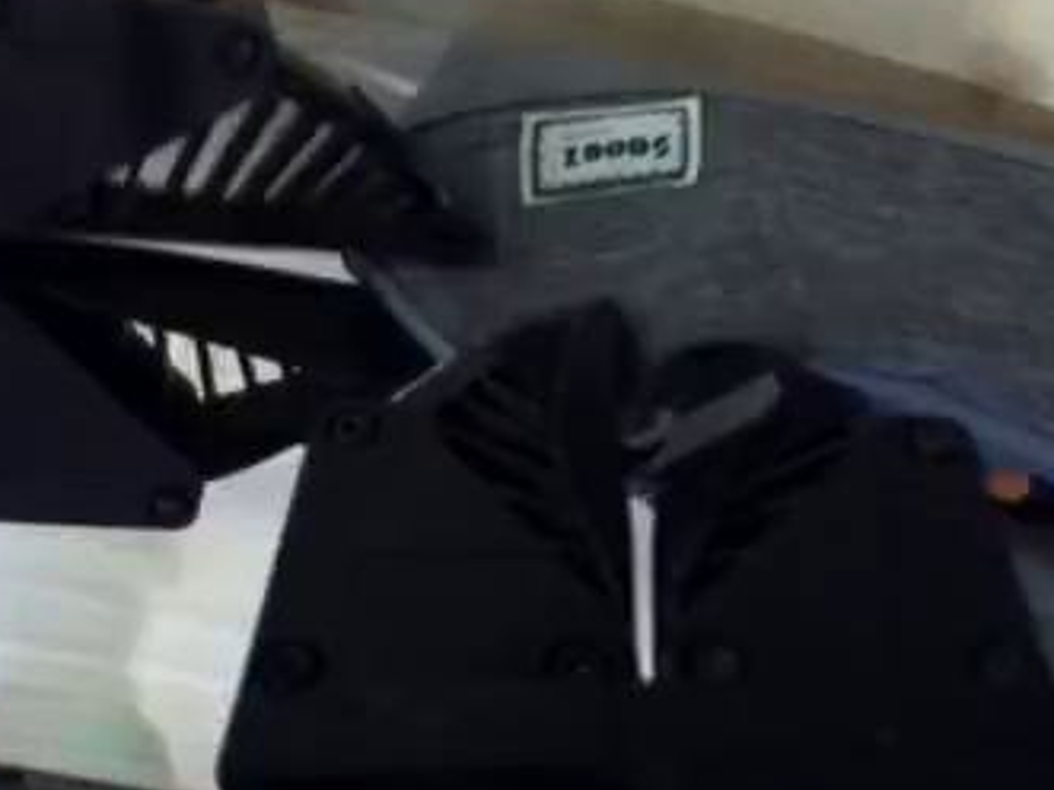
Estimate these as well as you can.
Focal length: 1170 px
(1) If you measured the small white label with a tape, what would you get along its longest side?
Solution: Roughly 0.035 m.
